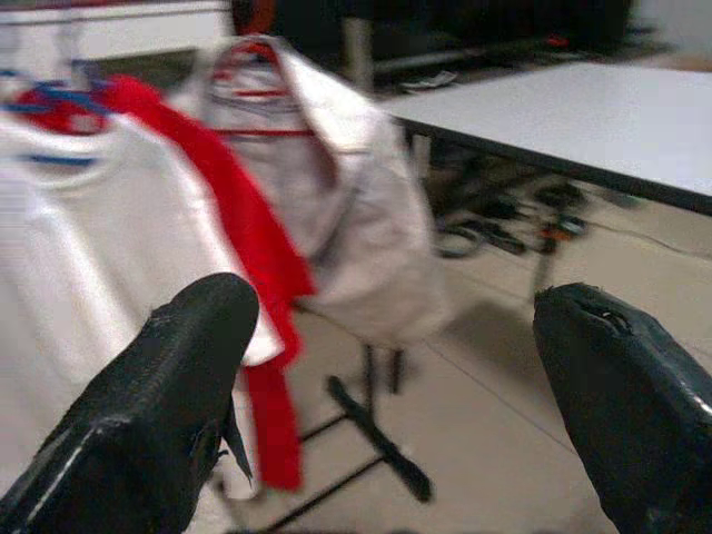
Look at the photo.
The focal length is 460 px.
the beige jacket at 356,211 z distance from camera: 60 cm
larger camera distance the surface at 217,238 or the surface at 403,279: The surface at 403,279
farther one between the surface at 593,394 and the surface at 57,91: The surface at 57,91
